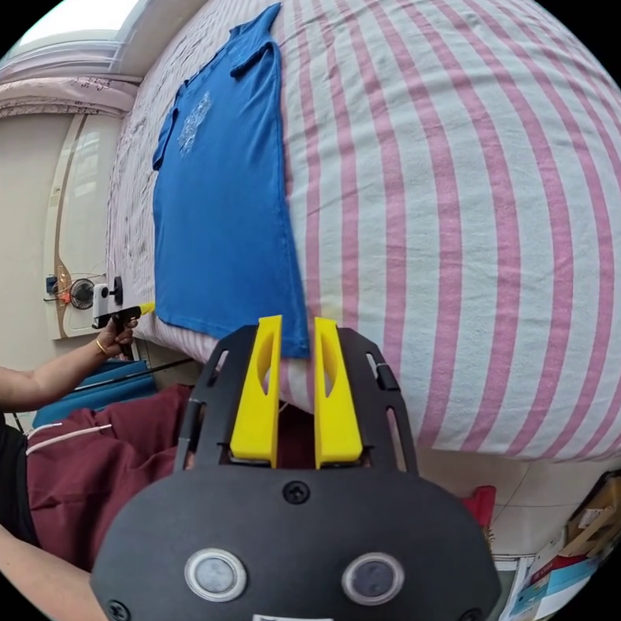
closer to camera (point (148, 292) vs point (482, 312)): Point (482, 312)
Euclidean point (338, 280)–point (323, 174): 0.113 m
point (338, 280) vs point (483, 385) farther: Point (338, 280)
farther from viewpoint point (196, 264) vs point (323, 174): Point (196, 264)
point-to-point distance point (196, 264)–point (482, 312): 0.416 m
distance between point (371, 245) and point (148, 292): 0.814 m
camera range to point (371, 245): 0.178 m
